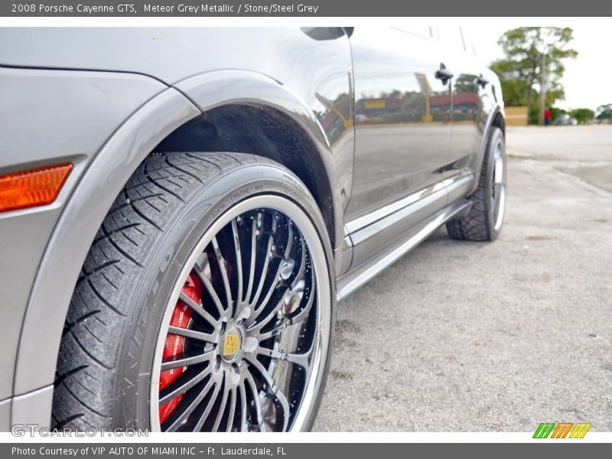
closer to camera: the door panel @ x=397, y=118 or the wheel arch @ x=118, y=173?
Answer:
In the comparison between the door panel @ x=397, y=118 and the wheel arch @ x=118, y=173, the closer to the camera is the wheel arch.
Estimate the distance from the camera to the front wheel @ x=202, y=302.
Answer:
Looking through the camera, the front wheel @ x=202, y=302 is about 1.96 m away.
Give the depth of the black tire @ x=151, y=278 relative to the camera.
Answer:
The camera sees the black tire @ x=151, y=278 at a depth of 1.66 m.
